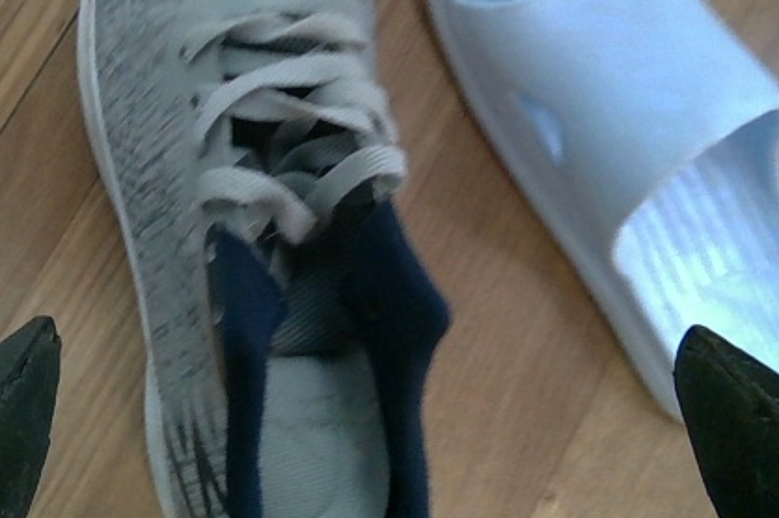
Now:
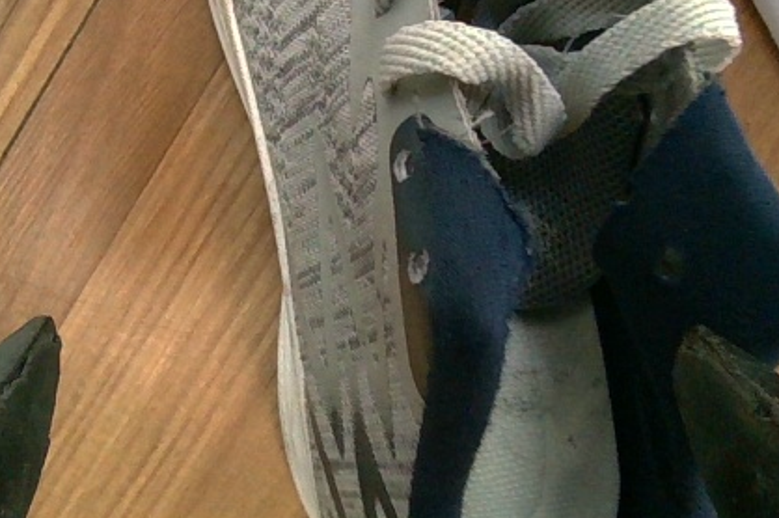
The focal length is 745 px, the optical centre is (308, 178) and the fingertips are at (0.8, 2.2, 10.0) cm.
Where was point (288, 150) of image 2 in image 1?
[145, 244]
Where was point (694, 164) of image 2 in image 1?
[378, 246]
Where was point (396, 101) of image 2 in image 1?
[207, 213]
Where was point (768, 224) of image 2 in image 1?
[412, 278]
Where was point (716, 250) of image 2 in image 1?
[392, 296]
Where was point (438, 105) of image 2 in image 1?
[229, 216]
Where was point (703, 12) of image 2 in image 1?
[381, 158]
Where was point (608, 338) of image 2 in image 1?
[375, 368]
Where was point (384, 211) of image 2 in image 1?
[202, 282]
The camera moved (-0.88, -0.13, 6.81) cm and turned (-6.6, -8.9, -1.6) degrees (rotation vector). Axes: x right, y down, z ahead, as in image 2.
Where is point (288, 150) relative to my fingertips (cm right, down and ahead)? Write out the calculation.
Match in image 1: (145, 244)
Lens distortion: small
Corrected for the turn = (145, 244) rotated by (6.6, 8.9, 1.6) degrees = (263, 154)
Disparity in x = 263 - 288 = -25 px
Pixels from centre = 263 - 308 = -45 px
Depth = (focal length * move right - pixels from centre * move ahead) / disparity = (745 * (-0.88) - (-45) * 6.81) / (-25) = (-655.6 - (-306.45)) / (-25) = -349.15 / (-25) = 14.0 cm
Right of the camera = (x - centre x) * depth / focal length = (288 - 308) * 14.0 / 745 = -0.4 cm
Down from the camera = (y - centre y) * depth / focal length = (150 - 178) * 14.0 / 745 = -0.5 cm
Offset = (right, down, depth) - fingertips = (-0.4, -0.5, 14.0) - (0.8, 2.2, 10.0) = (-1.2, -2.7, 4.0) cm
Between the fingers? no
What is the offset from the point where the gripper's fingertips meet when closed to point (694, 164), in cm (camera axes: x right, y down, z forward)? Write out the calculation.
Match in image 1: (378, 246)
Lens distortion: small
Corrected for the turn = (378, 246) rotated by (6.6, 8.9, 1.6) degrees = (496, 164)
Disparity in x = 496 - 694 = -198 px
Pixels from centre = 496 - 308 = 188 px
Depth = (focal length * move right - pixels from centre * move ahead) / disparity = (745 * (-0.88) - 188 * 6.81) / (-198) = (-655.6 - 1280.28) / (-198) = -1935.88 / (-198) = 9.8 cm
Right of the camera = (x - centre x) * depth / focal length = (694 - 308) * 9.8 / 745 = 5.1 cm
Down from the camera = (y - centre y) * depth / focal length = (164 - 178) * 9.8 / 745 = -0.2 cm
Offset = (right, down, depth) - fingertips = (5.1, -0.2, 9.8) - (0.8, 2.2, 10.0) = (4.3, -2.4, -0.2) cm
Between the fingers? no
